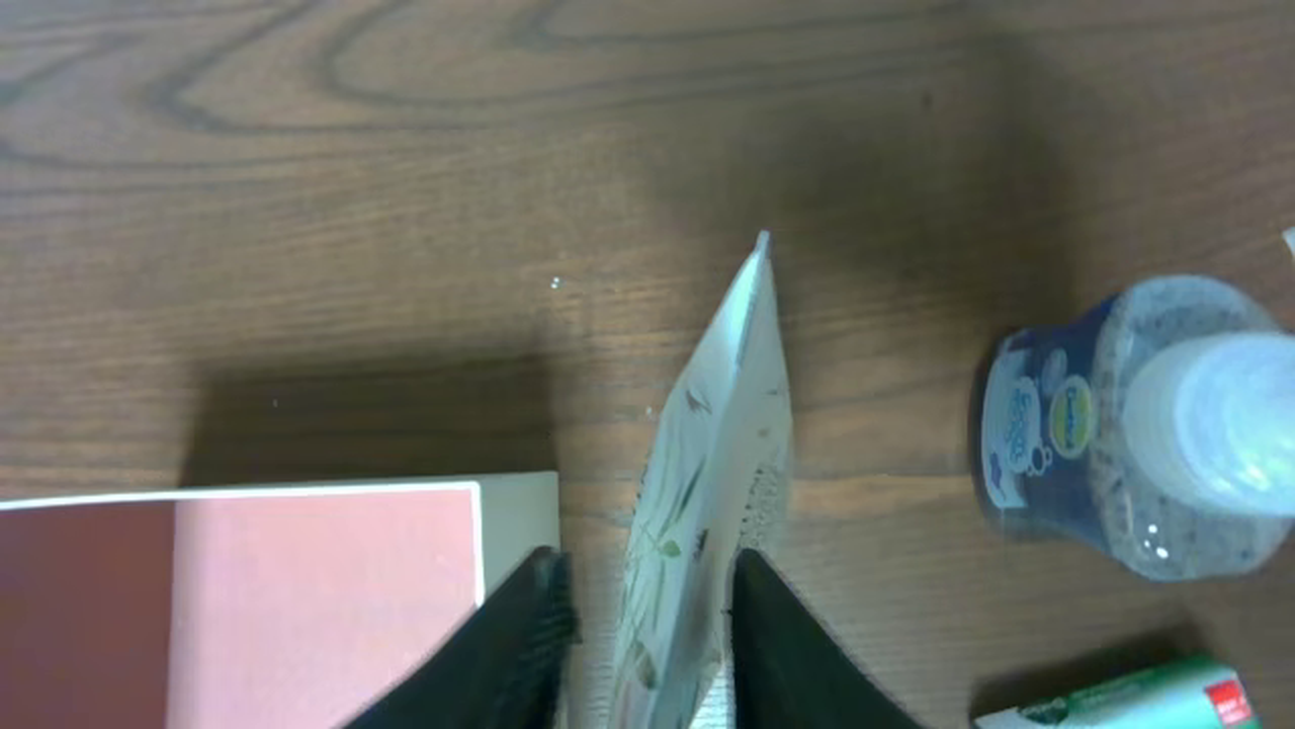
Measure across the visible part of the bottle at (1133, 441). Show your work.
True span ≈ 7.5 cm
Edges: (1133, 286), (1133, 570)
Span in the image = 570 - 286 = 284 px
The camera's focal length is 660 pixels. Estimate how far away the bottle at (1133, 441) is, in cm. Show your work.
Depth = focal length * true span / span in the image = 660 * 7.5 / 284 = 17.4 cm
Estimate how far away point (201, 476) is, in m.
0.311
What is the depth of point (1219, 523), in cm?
15.7
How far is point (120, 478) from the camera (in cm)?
31.7
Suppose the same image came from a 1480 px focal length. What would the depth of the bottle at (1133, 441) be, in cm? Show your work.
Depth = focal length * true span / span in the image = 1480 * 7.5 / 284 = 39.1 cm
